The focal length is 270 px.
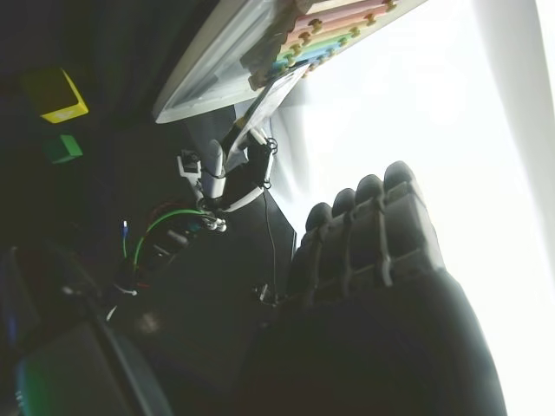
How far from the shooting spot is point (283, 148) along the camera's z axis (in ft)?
2.18

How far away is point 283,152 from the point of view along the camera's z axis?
0.67m
